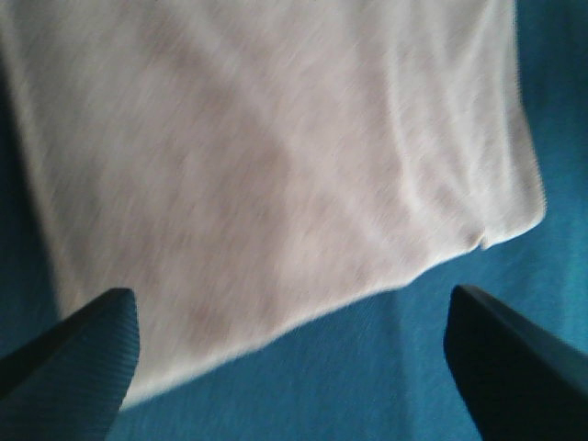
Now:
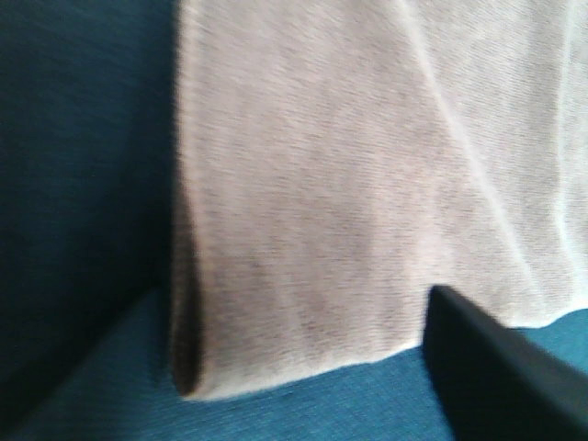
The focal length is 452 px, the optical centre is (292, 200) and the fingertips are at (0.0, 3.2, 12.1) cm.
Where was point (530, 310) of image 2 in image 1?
[391, 275]
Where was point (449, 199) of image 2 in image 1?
[305, 203]
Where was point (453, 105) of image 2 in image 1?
[293, 125]
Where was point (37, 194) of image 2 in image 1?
out of view
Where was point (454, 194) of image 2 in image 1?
[308, 198]
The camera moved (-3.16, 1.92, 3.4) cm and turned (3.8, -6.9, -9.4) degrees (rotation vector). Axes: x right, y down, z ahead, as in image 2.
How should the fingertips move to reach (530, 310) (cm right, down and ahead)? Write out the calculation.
Match in image 1: (391, 275)
Lens distortion: small
Without the rotation = (391, 275) rotated by (-3.8, 6.9, 9.4) degrees = (435, 330)
Shift in x = 435 − 530 = -95 px
Pixels from centre = 435 − 292 = 143 px
Depth = (focal length × move right − pixels from centre × move ahead) / shift = (452 × (-3.16) − 143 × 3.4) / (-95) = (-1428.32 − 486.2) / (-95) = -1914.52 / (-95) = 20.2 cm
Right of the camera = (x − centre x) × depth / focal length = (530 − 292) × 20.2 / 452 = 10.6 cm
Down from the camera = (y − centre y) × depth / focal length = (310 − 200) × 20.2 / 452 = 4.9 cm
From the fingertips = (right, down, depth) − fingertips = (10.6, 4.9, 20.2) − (0.0, 3.2, 12.1) = (10.6, 1.7, 8.1) cm
If I closed now, would that point be between the fingertips? no
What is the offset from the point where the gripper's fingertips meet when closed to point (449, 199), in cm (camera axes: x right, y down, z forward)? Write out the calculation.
Match in image 1: (305, 203)
Lens distortion: small
Without the rotation = (305, 203) rotated by (-3.8, 6.9, 9.4) degrees = (357, 240)
Shift in x = 357 − 449 = -92 px
Pixels from centre = 357 − 292 = 65 px
Depth = (focal length × move right − pixels from centre × move ahead) / shift = (452 × (-3.16) − 65 × 3.4) / (-92) = (-1428.32 − 221) / (-92) = -1649.32 / (-92) = 17.9 cm
Right of the camera = (x − centre x) × depth / focal length = (449 − 292) × 17.9 / 452 = 6.2 cm
Down from the camera = (y − centre y) × depth / focal length = (199 − 200) × 17.9 / 452 = 0.0 cm
From the fingertips = (right, down, depth) − fingertips = (6.2, 0.0, 17.9) − (0.0, 3.2, 12.1) = (6.2, -3.2, 5.8) cm
If I closed now, would that point be between the fingertips? no
